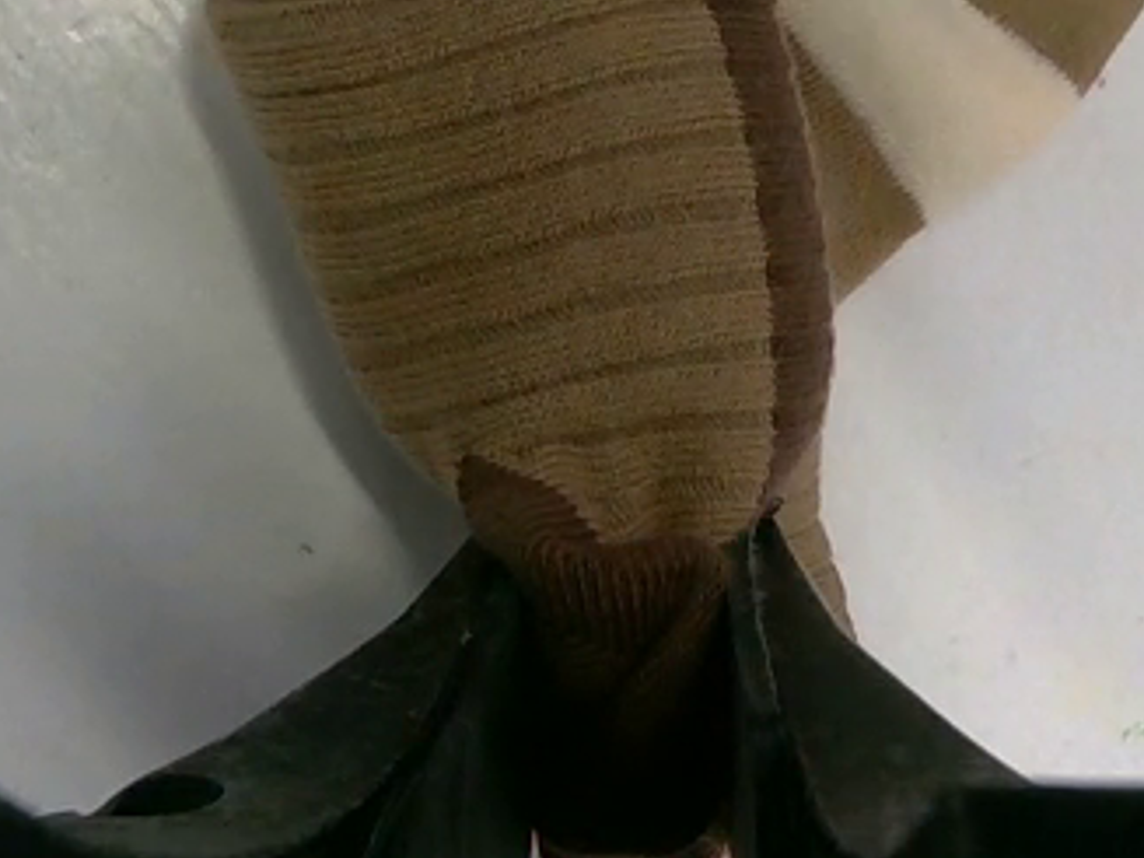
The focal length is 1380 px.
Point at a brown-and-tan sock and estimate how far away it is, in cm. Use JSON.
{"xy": [526, 117], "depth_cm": 12.6}
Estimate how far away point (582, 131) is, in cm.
12.6
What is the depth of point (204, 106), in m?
0.142
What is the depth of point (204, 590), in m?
0.146
